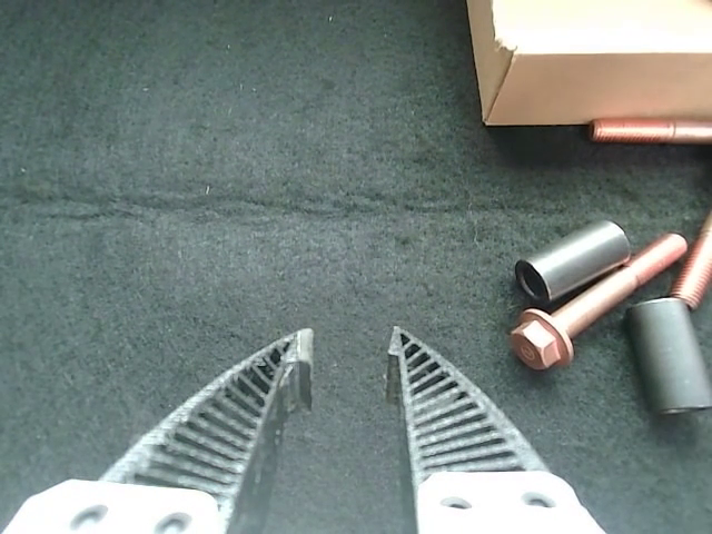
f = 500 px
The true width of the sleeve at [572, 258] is 1.5 cm.
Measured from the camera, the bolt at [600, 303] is 15.6 cm away.
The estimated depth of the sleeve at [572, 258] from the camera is 15.6 cm.
